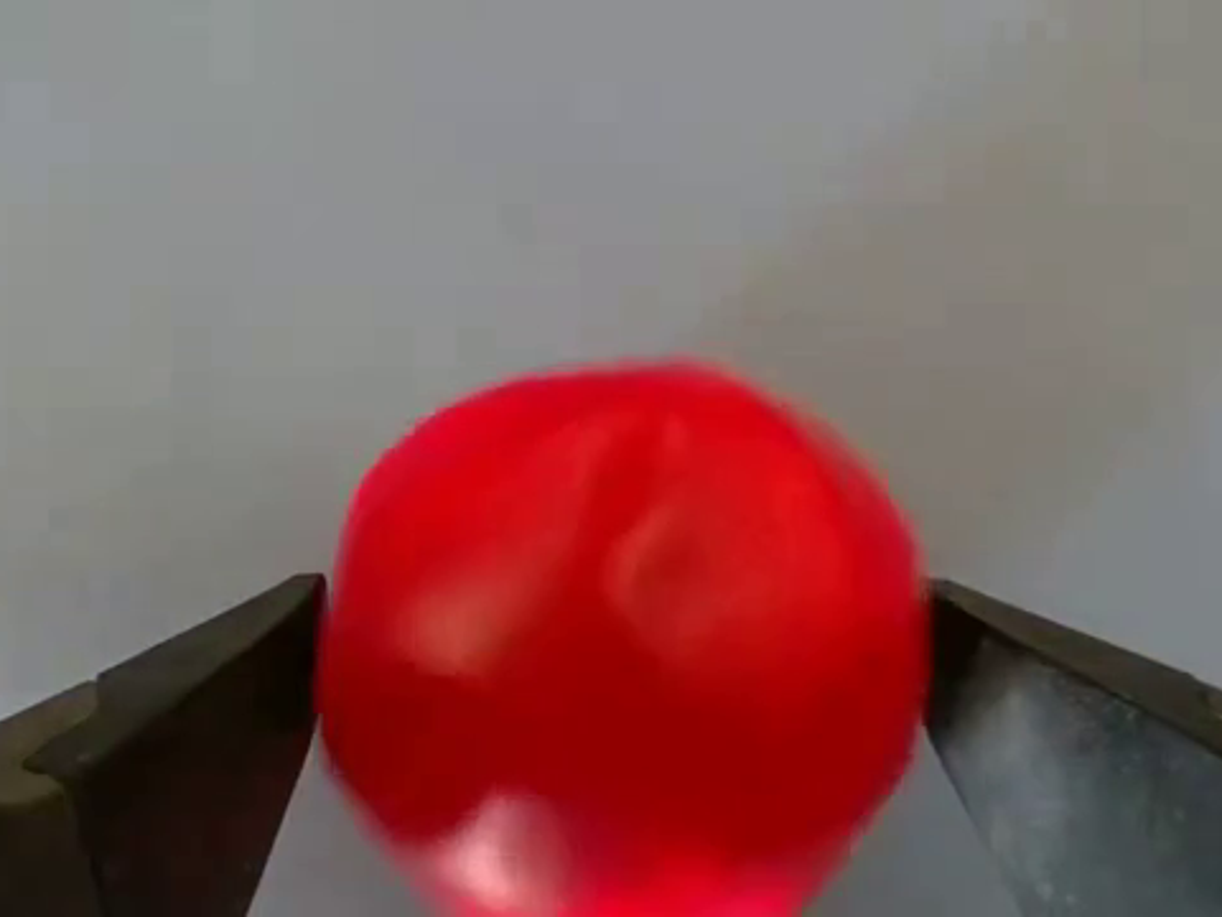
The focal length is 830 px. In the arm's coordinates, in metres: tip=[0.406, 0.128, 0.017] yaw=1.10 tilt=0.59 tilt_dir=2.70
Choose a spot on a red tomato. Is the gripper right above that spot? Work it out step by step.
Red tomato: pixel (627, 640)
Where the gripper would land: (620, 610)
Error right in the image ≈ -0.001 m
Error up in the image ≈ -0.005 m
Image right, in the arm's axes = (cos(yaw), sin(yaw)) = (cos(1.10), sin(1.10)) = (0.454, 0.891)
Image up, in the arm's axes = (-sin(yaw), cos(yaw)) = (-0.891, 0.454)
Move = error right × image right + error up × image up = -0.001 × (0.454, 0.891) + (-0.005) × (-0.891, 0.454) = (0.004, -0.003) m
Goal = tip + move = (0.406, 0.128) + (0.004, -0.003) = (0.410, 0.125) m
Distance to move = √(0.004² + (-0.003)²) = 0.005 m
Lined up (within 0.02 m)? 0.005 < 0.02, so yes
